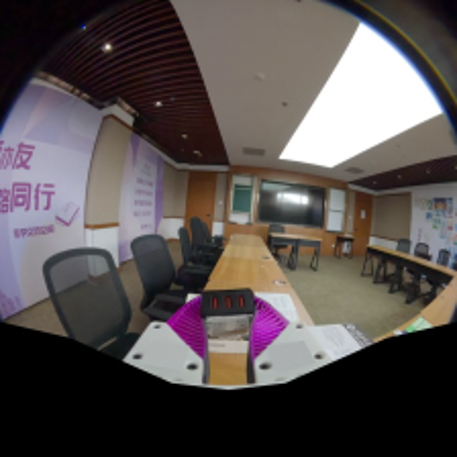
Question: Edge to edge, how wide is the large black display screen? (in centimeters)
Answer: Roughly 126.4 centimetres

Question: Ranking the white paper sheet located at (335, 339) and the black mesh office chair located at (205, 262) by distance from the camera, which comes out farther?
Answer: The black mesh office chair

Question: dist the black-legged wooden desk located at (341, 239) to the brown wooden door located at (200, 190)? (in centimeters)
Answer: Roughly 506.8 centimetres

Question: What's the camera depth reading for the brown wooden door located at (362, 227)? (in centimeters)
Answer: Roughly 545.0 centimetres

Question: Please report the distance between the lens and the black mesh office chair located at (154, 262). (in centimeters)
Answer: Roughly 122.8 centimetres

